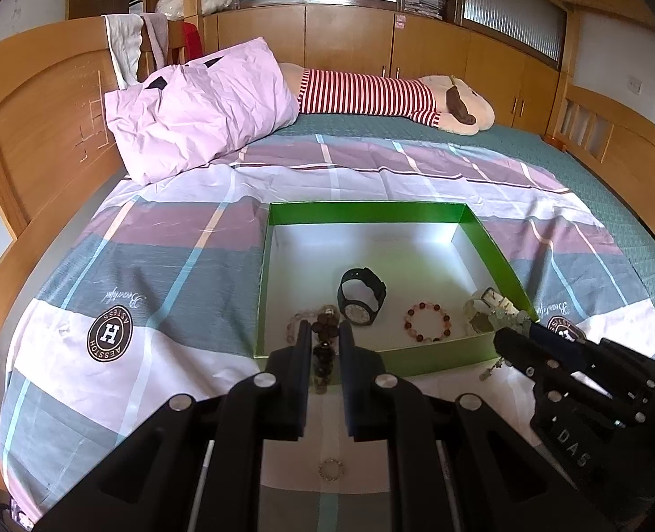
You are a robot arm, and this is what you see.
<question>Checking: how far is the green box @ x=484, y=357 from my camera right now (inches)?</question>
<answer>roughly 10.0 in</answer>
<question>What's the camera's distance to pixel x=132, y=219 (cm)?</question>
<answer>roughly 41.9 cm</answer>
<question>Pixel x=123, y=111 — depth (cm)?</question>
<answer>roughly 43.4 cm</answer>
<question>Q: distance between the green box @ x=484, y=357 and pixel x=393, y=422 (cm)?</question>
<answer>roughly 25.1 cm</answer>
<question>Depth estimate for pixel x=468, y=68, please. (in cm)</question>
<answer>roughly 94.2 cm</answer>
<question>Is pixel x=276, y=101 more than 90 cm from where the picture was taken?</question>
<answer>nope</answer>
